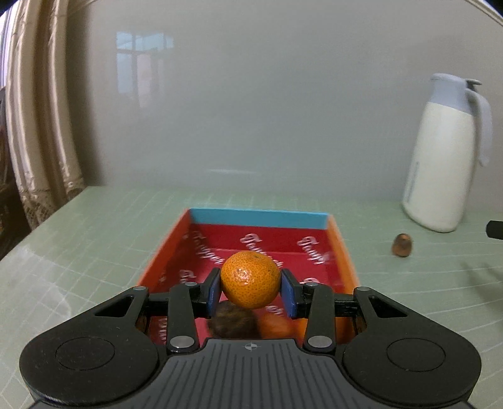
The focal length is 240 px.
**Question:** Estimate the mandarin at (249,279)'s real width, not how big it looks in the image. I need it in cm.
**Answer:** Roughly 3.5 centimeters.

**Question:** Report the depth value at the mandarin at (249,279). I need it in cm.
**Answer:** Roughly 13.1 centimeters.

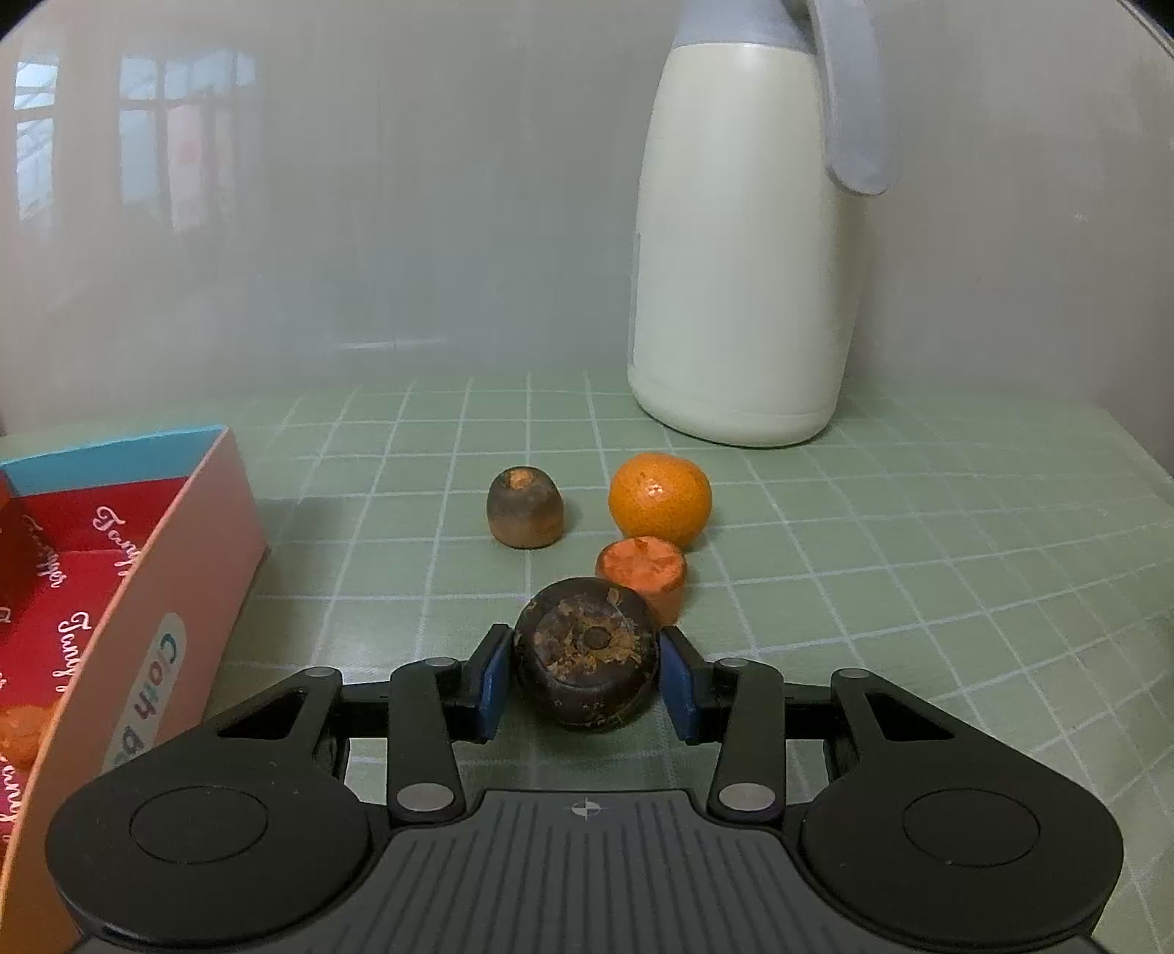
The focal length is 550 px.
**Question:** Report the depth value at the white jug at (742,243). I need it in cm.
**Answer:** Roughly 22.7 centimeters.

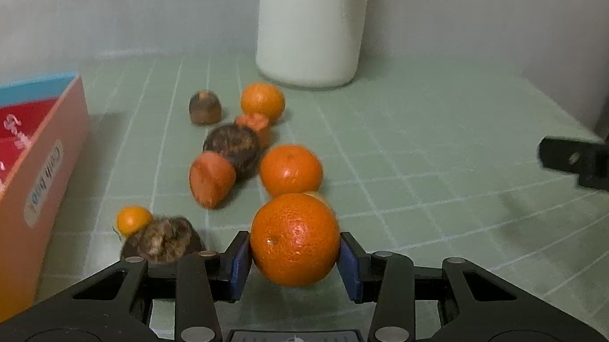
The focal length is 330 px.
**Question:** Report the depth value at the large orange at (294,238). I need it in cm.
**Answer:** Roughly 12.8 centimeters.

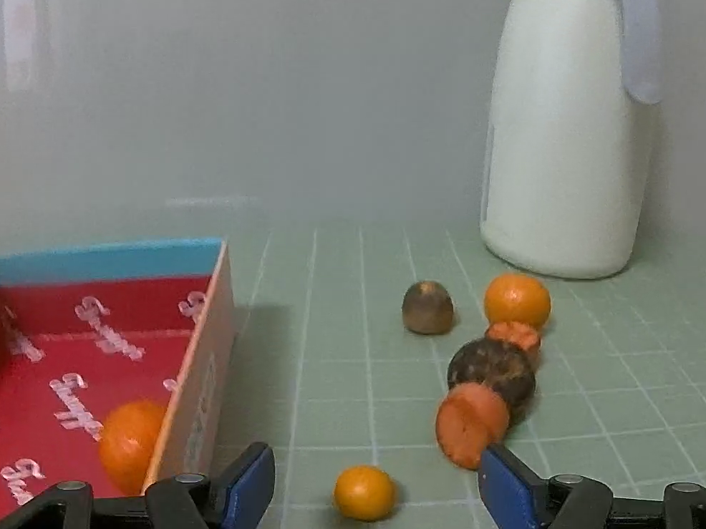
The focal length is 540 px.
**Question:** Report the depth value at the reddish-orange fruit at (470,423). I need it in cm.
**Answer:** Roughly 21.6 centimeters.

